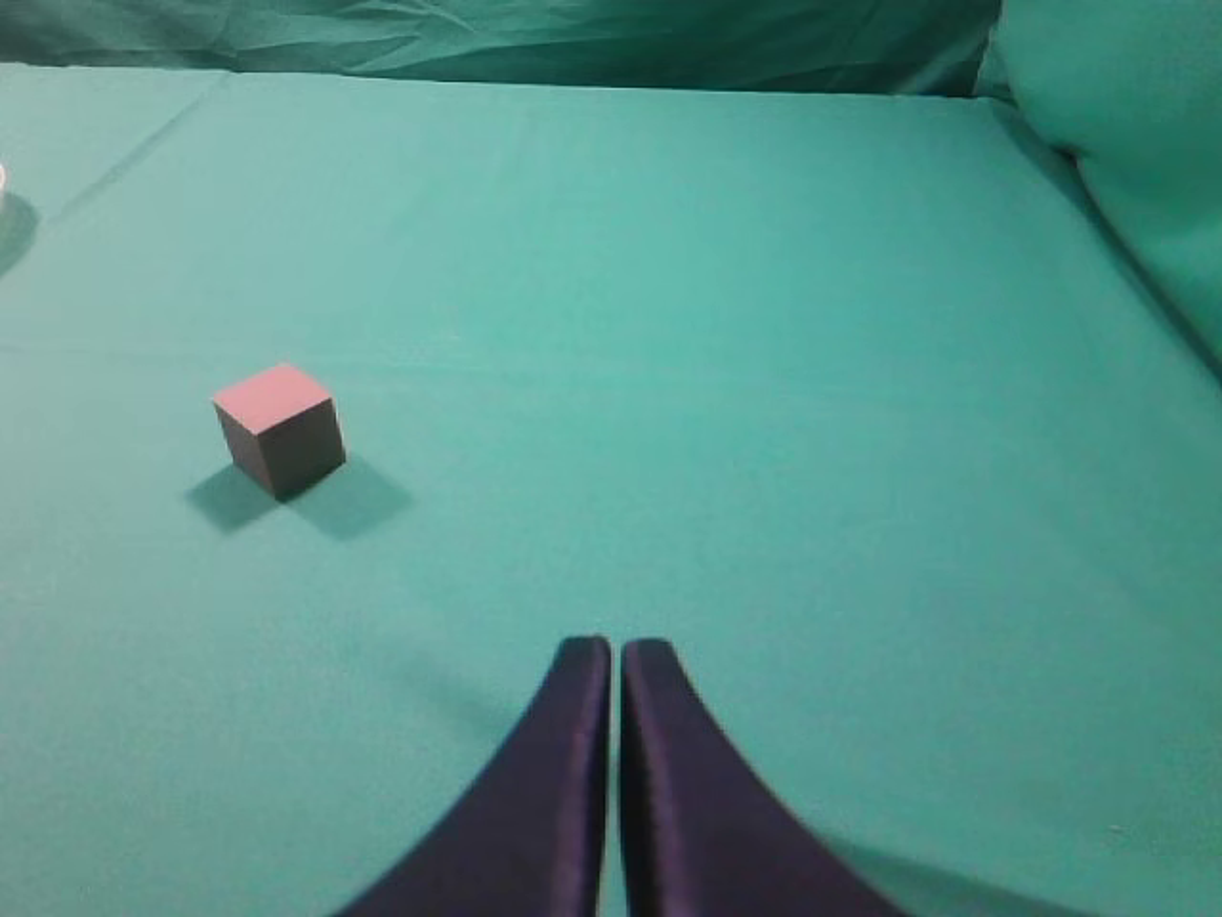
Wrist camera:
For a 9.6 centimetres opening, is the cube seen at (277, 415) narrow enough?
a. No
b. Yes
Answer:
b. Yes
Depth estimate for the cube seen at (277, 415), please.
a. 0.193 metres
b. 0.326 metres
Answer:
b. 0.326 metres
